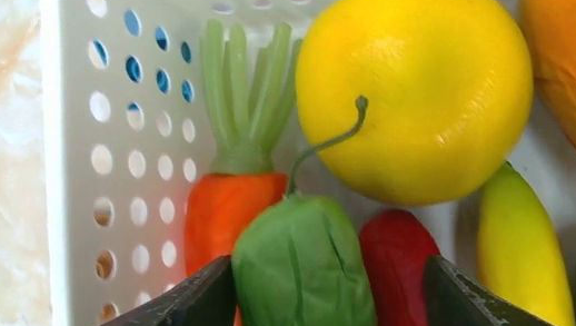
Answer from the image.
<question>Depth reading at point (207, 189)?</question>
<answer>Roughly 165 mm</answer>
<question>Depth reading at point (26, 166)?</question>
<answer>Roughly 234 mm</answer>
<question>Depth reading at point (304, 277)?</question>
<answer>Roughly 126 mm</answer>
<question>Depth reading at point (157, 246)?</question>
<answer>Roughly 162 mm</answer>
<question>Depth reading at point (504, 165)?</question>
<answer>Roughly 154 mm</answer>
<question>Depth reading at point (407, 28)?</question>
<answer>Roughly 137 mm</answer>
